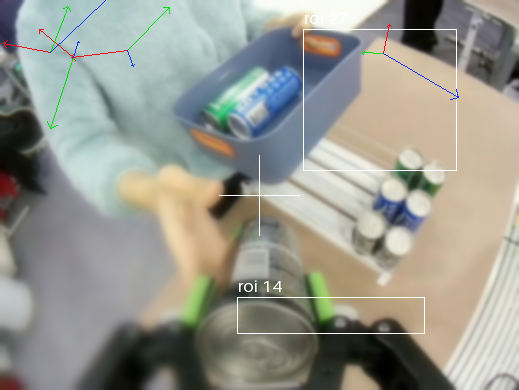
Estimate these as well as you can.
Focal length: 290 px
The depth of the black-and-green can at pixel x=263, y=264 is 12 cm.
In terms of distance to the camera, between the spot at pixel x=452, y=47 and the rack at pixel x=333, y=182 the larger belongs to the spot at pixel x=452, y=47.
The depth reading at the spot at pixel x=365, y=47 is 218 cm.
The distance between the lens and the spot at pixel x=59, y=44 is 34 cm.
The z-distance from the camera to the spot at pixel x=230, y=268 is 13 cm.
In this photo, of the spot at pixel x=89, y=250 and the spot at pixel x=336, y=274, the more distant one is the spot at pixel x=89, y=250.
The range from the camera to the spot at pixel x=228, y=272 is 12 cm.
